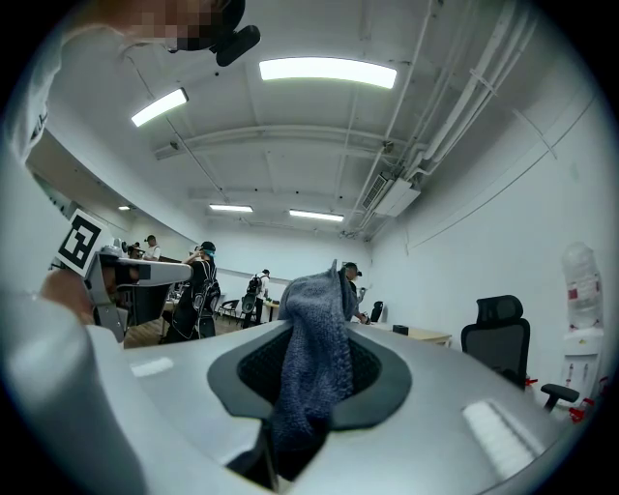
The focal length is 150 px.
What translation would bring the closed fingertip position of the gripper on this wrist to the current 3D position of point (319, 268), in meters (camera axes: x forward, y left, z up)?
(4.371, -0.314, -0.606)

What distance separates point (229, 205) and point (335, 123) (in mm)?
2899

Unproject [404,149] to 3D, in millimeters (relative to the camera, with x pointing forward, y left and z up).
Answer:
(1732, -1435, 1479)

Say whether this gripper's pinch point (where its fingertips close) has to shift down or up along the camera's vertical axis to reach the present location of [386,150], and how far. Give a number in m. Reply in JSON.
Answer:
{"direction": "up", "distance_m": 1.266}

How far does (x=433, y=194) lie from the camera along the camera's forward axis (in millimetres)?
1913

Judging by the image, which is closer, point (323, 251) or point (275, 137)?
point (275, 137)

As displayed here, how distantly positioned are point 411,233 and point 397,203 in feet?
2.19

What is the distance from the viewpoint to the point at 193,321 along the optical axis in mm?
1283

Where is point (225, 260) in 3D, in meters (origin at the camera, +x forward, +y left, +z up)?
(4.474, 2.798, -0.451)

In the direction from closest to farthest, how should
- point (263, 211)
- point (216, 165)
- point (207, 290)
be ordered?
point (207, 290)
point (216, 165)
point (263, 211)

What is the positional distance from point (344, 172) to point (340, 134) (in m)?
0.80

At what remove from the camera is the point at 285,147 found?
217.4 cm

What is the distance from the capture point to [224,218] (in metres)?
4.62

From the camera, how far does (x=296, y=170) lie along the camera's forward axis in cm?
281.9

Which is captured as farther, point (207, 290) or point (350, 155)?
point (350, 155)

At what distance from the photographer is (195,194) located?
366.7 centimetres

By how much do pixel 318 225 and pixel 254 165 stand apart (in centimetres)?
253.6

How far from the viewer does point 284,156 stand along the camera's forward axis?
2507 millimetres

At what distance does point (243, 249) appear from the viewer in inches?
180.74

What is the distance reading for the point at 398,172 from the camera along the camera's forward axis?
6.797 feet

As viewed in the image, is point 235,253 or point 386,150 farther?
point 235,253

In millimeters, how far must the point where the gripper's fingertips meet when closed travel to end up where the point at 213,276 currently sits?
1904

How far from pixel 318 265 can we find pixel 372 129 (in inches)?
145.13

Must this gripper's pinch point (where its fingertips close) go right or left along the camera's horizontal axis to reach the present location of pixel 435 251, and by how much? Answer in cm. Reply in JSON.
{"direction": "right", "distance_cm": 195.4}

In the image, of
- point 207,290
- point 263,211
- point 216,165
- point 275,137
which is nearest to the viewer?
point 207,290

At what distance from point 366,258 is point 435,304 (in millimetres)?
2897

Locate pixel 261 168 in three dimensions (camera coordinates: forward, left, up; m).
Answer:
(2.846, 1.036, 1.691)
